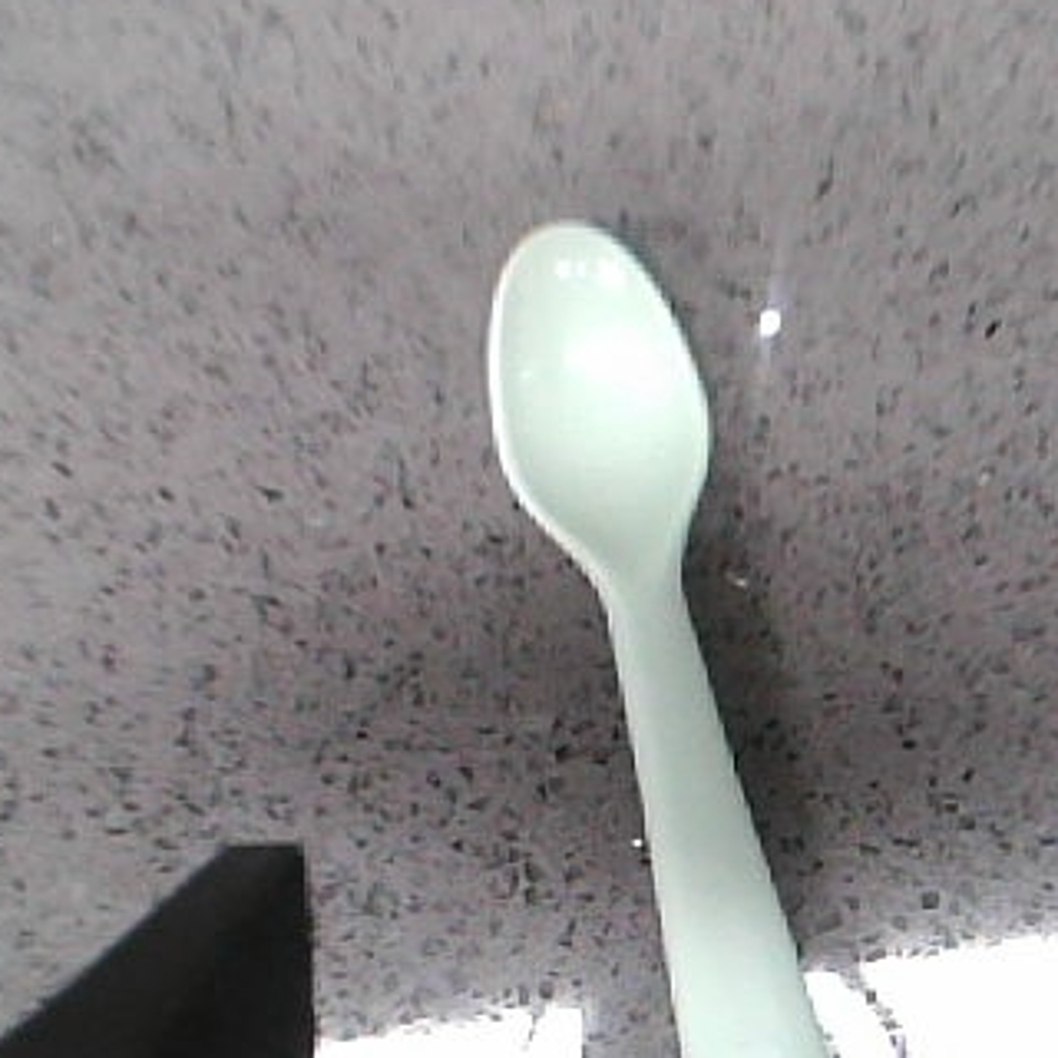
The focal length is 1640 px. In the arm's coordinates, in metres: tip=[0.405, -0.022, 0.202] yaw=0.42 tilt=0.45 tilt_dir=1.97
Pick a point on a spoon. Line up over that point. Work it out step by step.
Spoon: at (593, 385)
Spot straight below the gripper: (673, 788)
Error right in the image ≈ -0.013 m
Error up in the image ≈ 0.062 m
Image right, in the arm's axes = (cos(yaw), sin(yaw)) = (cos(0.42), sin(0.42)) = (0.913, 0.408)
Image up, in the arm's axes = (-sin(yaw), cos(yaw)) = (-0.408, 0.913)
Move = error right × image right + error up × image up = -0.013 × (0.913, 0.408) + 0.062 × (-0.408, 0.913) = (-0.037, 0.051) m
Goal = tip + move = (0.405, -0.022) + (-0.037, 0.051) = (0.368, 0.029) m
Length of the move = √((-0.037)² + 0.051²) = 0.063 m
Already lined up (within 0.02 m)? 0.063 ≥ 0.02, so no
